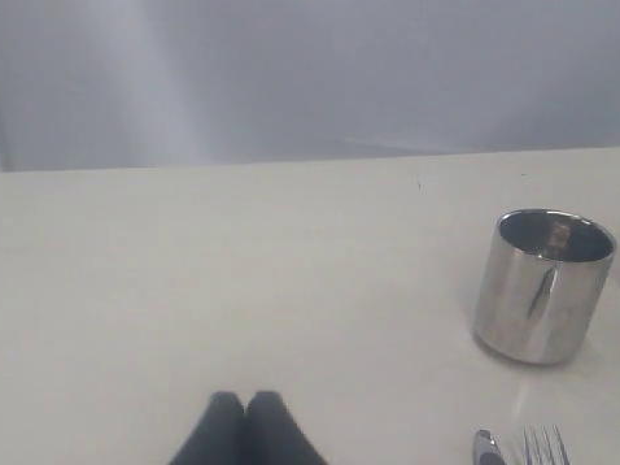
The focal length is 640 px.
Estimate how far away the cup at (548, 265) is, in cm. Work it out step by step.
Actual size ~ 10.0 cm
Opposite edges: (525, 362), (561, 212)
Size in the image = sqrt((561 - 525)**2 + (362 - 212)**2) = 154 px
Distance = focal length * actual size / size in the image = 640 * 10.0 / 154 = 41.6 cm
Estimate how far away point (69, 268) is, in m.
0.52
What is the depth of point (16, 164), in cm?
84.1
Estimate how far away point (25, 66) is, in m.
0.76
